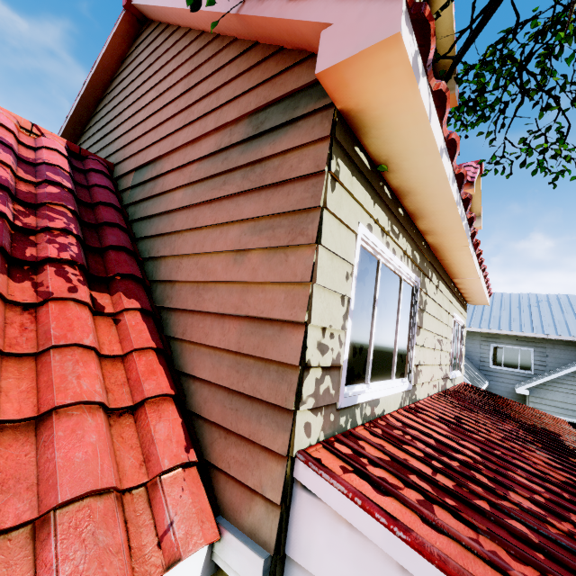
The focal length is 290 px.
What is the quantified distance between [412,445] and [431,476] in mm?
424

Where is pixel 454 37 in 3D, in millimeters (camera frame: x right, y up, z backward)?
(2213, 3340, -3838)

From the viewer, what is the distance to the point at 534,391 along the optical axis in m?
13.5

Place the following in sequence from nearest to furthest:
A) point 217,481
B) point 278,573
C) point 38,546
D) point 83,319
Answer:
point 38,546
point 278,573
point 217,481
point 83,319

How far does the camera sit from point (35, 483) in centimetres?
134

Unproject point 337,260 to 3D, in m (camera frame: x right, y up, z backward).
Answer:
(0.35, 0.19, -2.01)

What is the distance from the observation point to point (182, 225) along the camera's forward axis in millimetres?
2791

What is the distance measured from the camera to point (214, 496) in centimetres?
186

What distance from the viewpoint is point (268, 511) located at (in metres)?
1.62

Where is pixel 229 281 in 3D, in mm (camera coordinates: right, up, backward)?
(-454, 52, -2219)

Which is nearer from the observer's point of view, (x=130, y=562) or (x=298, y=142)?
(x=130, y=562)

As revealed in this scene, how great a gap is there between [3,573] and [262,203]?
2233mm

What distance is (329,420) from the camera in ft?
6.43

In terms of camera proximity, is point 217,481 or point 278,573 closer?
point 278,573

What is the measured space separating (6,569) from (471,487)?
2.41m

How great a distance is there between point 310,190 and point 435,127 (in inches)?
41.6

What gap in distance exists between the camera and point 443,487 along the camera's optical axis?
1747 mm

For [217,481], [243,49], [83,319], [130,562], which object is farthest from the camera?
[243,49]

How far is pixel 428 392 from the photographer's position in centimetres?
440

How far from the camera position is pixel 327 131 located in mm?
1925

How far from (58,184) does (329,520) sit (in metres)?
3.78

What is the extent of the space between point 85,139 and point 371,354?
650 centimetres
